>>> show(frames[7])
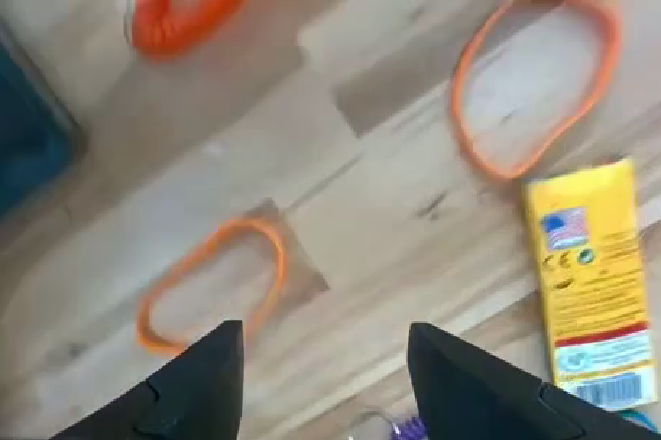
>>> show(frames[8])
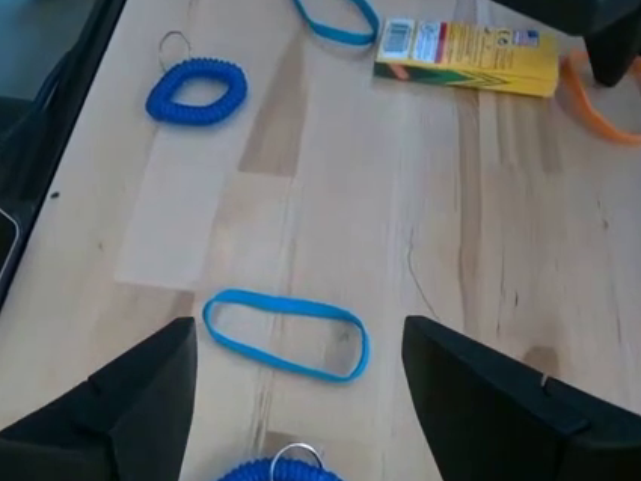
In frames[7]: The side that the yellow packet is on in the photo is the right.
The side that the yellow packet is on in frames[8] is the right.
